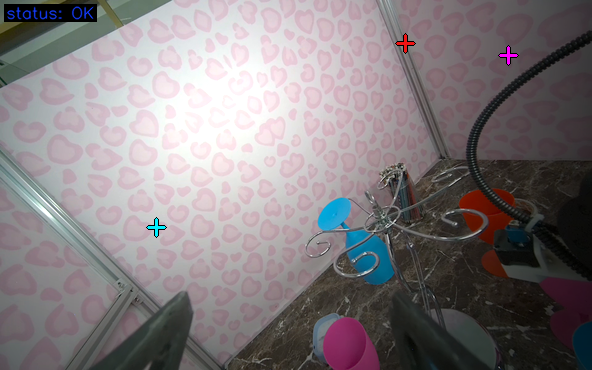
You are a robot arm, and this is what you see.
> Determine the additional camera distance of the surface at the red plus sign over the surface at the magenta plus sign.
196mm farther.
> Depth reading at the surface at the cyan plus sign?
The surface at the cyan plus sign sits about 626mm away.
